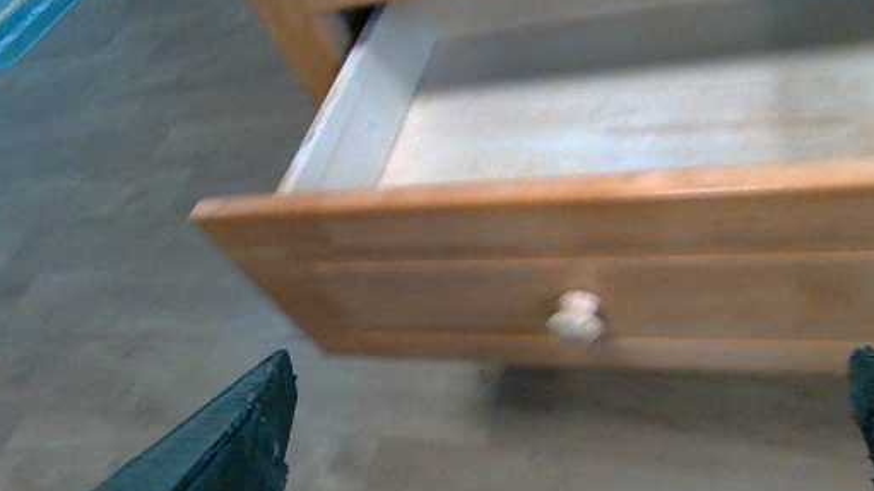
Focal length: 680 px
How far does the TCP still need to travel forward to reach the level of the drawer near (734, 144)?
29.3 centimeters.

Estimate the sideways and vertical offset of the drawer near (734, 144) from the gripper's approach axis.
12.6 centimeters to the right, then 9.6 centimeters down.

